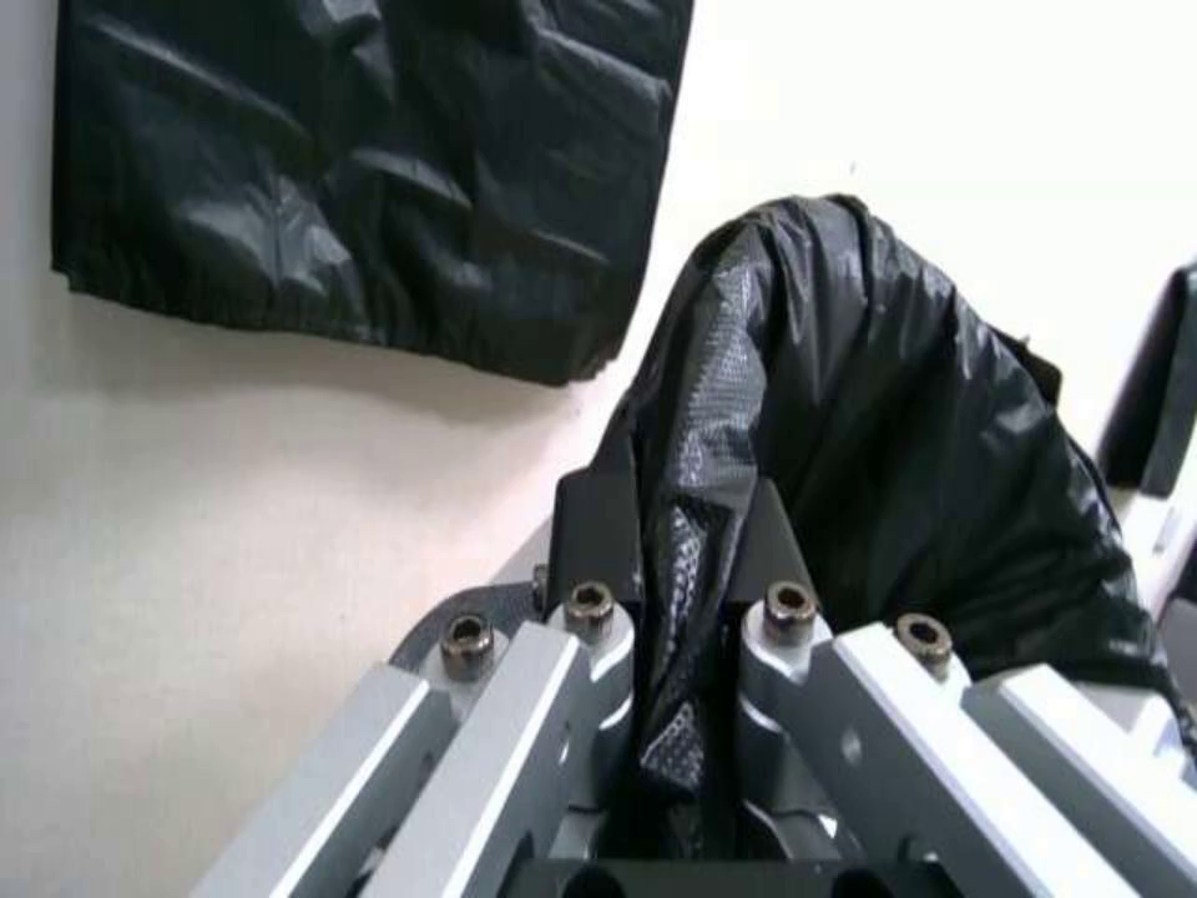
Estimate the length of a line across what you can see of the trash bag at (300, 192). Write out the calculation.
Physical size ≈ 32.1 cm
Edges: (54, 192), (657, 192)
Size in pixels = 657 − 54 = 603 px
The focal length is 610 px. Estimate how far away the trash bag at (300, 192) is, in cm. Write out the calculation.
Depth = focal length × physical size / size in pixels = 610 × 32.1 / 603 = 32.5 cm
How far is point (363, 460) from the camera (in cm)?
41.7
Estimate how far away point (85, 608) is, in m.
0.354
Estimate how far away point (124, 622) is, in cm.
36.6
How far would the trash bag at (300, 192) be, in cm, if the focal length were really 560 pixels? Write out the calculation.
Depth = focal length × physical size / size in pixels = 560 × 32.1 / 603 = 29.8 cm
